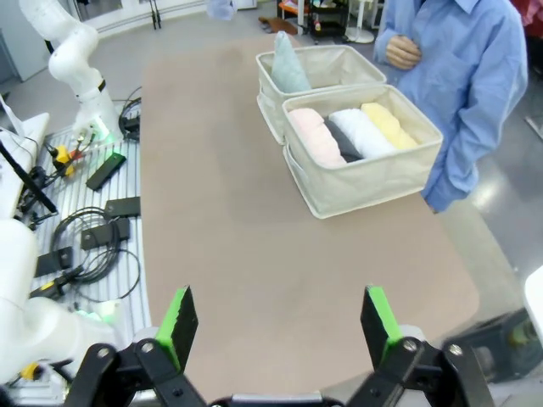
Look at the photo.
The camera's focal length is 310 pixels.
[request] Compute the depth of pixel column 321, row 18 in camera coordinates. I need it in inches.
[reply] That's 109.8 in.
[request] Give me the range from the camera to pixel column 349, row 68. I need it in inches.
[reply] Approximately 31.8 in.
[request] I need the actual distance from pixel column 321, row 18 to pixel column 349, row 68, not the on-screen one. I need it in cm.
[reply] 257.6 cm or so.
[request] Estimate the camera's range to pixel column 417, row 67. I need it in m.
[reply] Pixel column 417, row 67 sits about 0.675 m away.
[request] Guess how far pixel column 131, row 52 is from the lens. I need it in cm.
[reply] 304.2 cm from the camera.
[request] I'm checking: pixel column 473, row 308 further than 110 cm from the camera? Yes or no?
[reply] no
